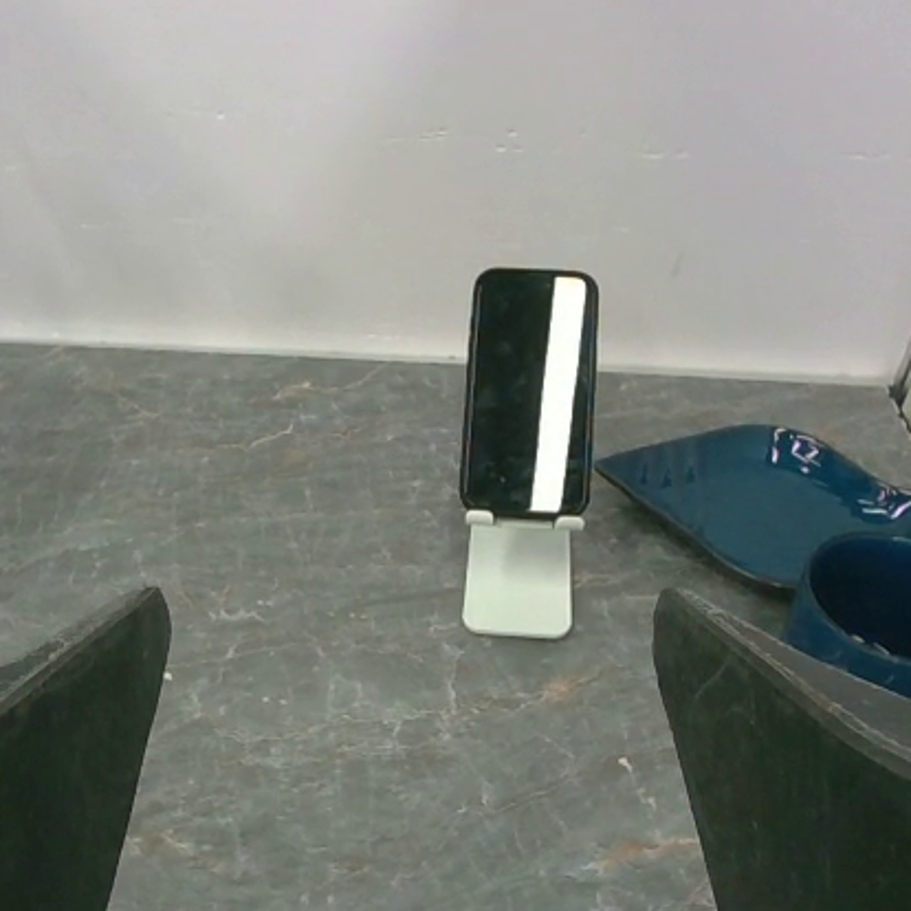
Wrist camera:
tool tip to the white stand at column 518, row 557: 41.8 cm
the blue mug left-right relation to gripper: Right
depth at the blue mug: 47.7 cm
